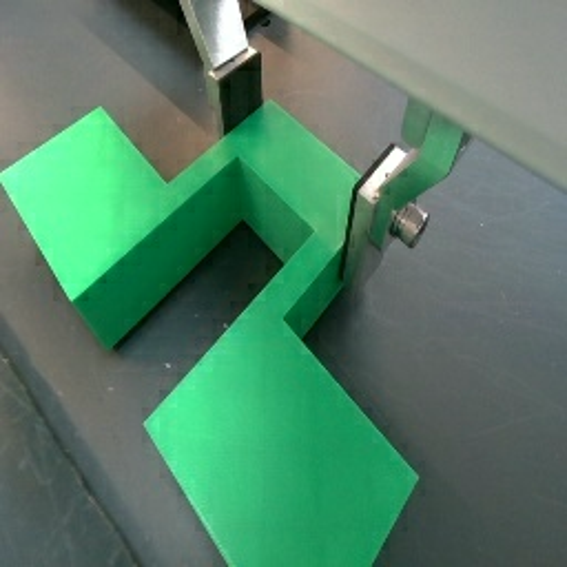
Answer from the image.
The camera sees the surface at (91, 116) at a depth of 161 mm.
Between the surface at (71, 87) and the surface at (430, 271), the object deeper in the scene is the surface at (71, 87).
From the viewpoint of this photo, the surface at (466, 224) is 165 mm away.
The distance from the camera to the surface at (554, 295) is 150 mm.
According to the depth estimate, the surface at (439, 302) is 149 mm from the camera.
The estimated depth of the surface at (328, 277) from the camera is 137 mm.
